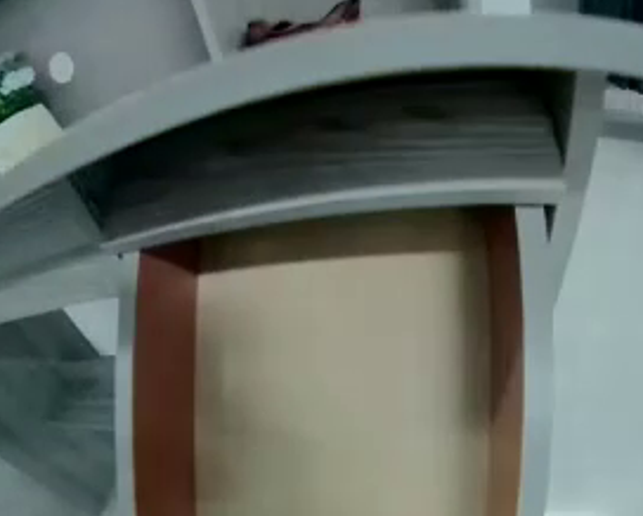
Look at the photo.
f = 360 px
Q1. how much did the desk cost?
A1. can't tell from the photo

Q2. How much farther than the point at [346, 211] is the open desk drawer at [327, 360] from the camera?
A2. ~4.5 cm

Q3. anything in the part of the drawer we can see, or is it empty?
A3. looks empty

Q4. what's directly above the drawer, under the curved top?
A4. an open shelf compartment

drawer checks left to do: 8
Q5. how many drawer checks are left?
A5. 8 drawer checks

